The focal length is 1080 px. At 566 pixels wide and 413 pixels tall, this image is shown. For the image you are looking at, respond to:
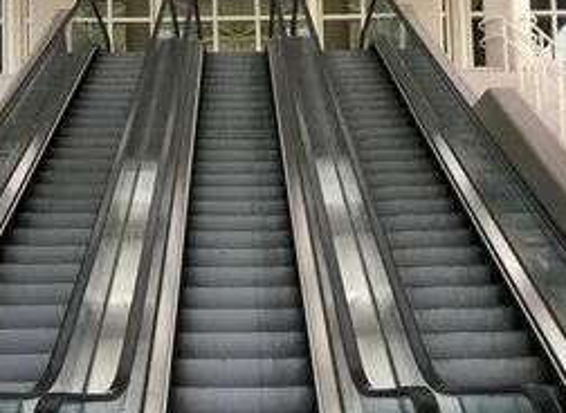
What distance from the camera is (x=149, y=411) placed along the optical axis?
6135 millimetres

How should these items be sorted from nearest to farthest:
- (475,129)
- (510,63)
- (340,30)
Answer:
(475,129) → (510,63) → (340,30)

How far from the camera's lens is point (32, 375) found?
6846 mm

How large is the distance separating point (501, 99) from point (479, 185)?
90cm

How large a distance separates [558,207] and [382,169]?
263cm

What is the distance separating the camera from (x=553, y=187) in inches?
322

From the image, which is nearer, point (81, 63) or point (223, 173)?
point (223, 173)

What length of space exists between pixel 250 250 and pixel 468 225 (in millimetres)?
1833

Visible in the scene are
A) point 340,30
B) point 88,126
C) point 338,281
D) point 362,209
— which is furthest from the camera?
point 340,30

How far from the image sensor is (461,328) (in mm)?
7545

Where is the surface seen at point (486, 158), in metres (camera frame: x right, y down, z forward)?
(1.70, -0.40, 9.17)

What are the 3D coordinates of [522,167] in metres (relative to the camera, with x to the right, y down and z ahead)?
(1.92, -0.31, 8.85)

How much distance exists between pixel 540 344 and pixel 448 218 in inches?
89.7

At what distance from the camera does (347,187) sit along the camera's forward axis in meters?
8.46

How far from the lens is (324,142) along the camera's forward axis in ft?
31.8

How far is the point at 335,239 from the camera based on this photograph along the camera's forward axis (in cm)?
780

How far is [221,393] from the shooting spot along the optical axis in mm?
6693

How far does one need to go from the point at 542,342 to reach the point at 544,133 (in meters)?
2.49

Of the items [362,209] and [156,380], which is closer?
[156,380]

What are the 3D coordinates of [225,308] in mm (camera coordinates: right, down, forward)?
(-425, 758, 7957)

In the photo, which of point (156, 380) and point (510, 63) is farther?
point (510, 63)

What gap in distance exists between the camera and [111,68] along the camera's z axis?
1411cm

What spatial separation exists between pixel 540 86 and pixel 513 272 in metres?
5.68
